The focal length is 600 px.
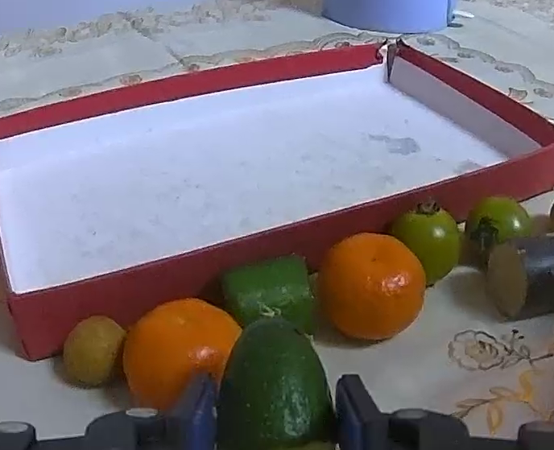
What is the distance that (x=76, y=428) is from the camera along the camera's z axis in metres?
0.197

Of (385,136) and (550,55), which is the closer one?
(385,136)

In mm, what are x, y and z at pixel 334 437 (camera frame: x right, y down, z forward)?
(13, 50, 134)

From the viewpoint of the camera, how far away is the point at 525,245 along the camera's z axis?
9.17 inches

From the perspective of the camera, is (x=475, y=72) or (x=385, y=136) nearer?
(x=385, y=136)

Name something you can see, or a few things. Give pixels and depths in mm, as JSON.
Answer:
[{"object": "green chunk", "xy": [270, 291], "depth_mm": 222}, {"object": "whole red tray", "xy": [531, 163], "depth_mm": 308}]

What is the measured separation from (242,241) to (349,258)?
42 mm

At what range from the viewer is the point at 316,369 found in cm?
14.3

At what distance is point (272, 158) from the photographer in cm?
36.4

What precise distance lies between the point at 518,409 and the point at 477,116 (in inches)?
9.99

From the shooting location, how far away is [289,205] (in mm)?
320

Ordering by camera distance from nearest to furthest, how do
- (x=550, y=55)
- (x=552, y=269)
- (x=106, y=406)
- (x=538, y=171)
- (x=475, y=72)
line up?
(x=106, y=406) < (x=552, y=269) < (x=538, y=171) < (x=475, y=72) < (x=550, y=55)

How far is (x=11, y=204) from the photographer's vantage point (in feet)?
1.045

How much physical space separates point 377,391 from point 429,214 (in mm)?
84

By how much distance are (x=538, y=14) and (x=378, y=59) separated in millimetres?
443

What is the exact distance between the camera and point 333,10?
0.648 metres

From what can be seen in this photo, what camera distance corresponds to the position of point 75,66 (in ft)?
1.728

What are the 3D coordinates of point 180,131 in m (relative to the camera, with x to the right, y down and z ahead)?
(-0.064, -0.062, 0.392)
